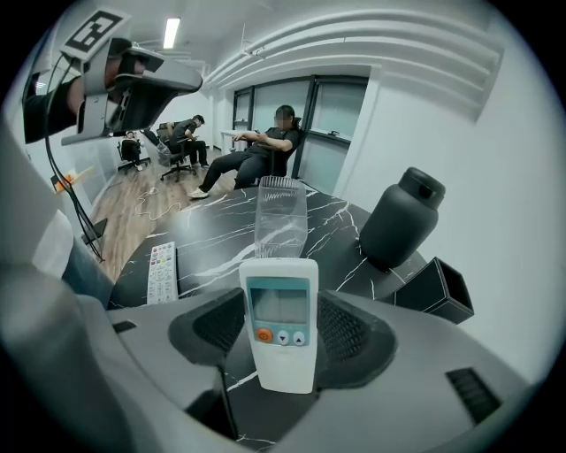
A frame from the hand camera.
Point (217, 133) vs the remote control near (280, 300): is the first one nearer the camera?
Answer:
No
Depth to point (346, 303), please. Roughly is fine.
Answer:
0.06 meters
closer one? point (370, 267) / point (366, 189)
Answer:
Point (370, 267)
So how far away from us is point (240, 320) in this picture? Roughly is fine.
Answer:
0.08 meters
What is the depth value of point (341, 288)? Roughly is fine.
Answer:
0.22 meters
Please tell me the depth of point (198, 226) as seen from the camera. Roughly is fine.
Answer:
0.29 meters
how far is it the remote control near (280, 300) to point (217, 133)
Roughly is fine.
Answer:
5.11 meters
